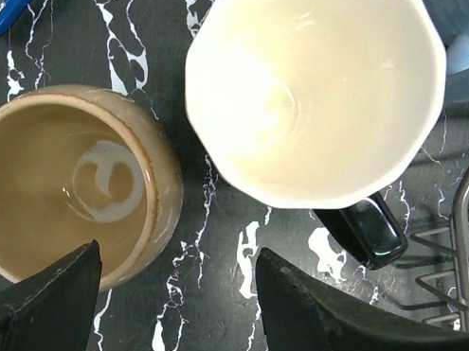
> If the tan cup gets towed away from the middle of the image, which side goes last, right or left?
right
> In a per-half count of items, which half's total, right or left, does the tan cup not add to?
right
> Which vertical line of a 3x3 composition grid lies closer to the dish rack at (x=468, y=307): right or left?
right
